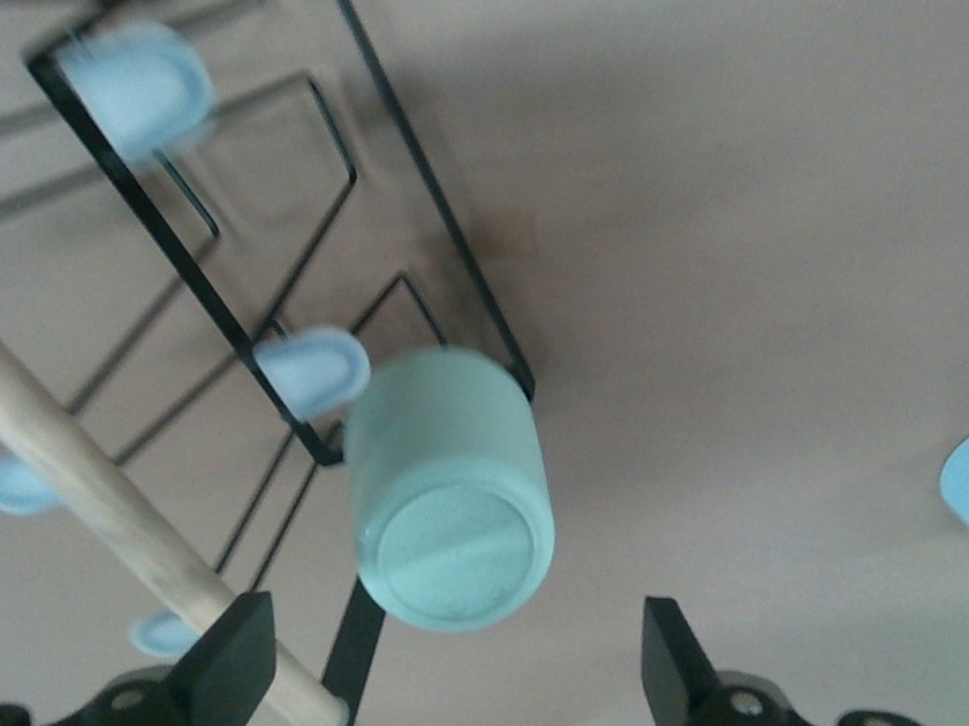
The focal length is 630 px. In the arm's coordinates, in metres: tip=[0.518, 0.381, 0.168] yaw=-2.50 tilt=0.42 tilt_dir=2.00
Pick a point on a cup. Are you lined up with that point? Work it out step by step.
Cup: pixel (450, 492)
Where the gripper would land: (482, 503)
Error right in the picture ≈ -0.009 m
Error up in the picture ≈ 0.004 m
Picture right, in the arm's axes = (cos(yaw), sin(yaw)) = (cos(-2.50), sin(-2.50)) = (-0.801, -0.598)
Picture up, in the arm's axes = (-sin(yaw), cos(yaw)) = (0.598, -0.801)
Move = error right × picture right + error up × picture up = -0.009 × (-0.801, -0.598) + 0.004 × (0.598, -0.801) = (0.010, 0.002) m
New position = tip + move = (0.518, 0.381) + (0.010, 0.002) = (0.528, 0.383) m
Distance to move = √(0.010² + 0.002²) = 0.010 m
Lined up (within 0.02 m)? 0.010 < 0.02, so yes
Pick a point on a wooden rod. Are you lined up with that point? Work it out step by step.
Wooden rod: pixel (131, 510)
Where the gripper would land: (482, 503)
Error right in the picture ≈ -0.081 m
Error up in the picture ≈ 0.030 m
Picture right, in the arm's axes = (cos(yaw), sin(yaw)) = (cos(-2.50), sin(-2.50)) = (-0.801, -0.598)
Picture up, in the arm's axes = (-sin(yaw), cos(yaw)) = (0.598, -0.801)
Move = error right × picture right + error up × picture up = -0.081 × (-0.801, -0.598) + 0.030 × (0.598, -0.801) = (0.083, 0.024) m
New position = tip + move = (0.518, 0.381) + (0.083, 0.024) = (0.601, 0.405) m
Distance to move = √(0.083² + 0.024²) = 0.086 m
Lined up (within 0.02 m)? 0.086 ≥ 0.02, so no
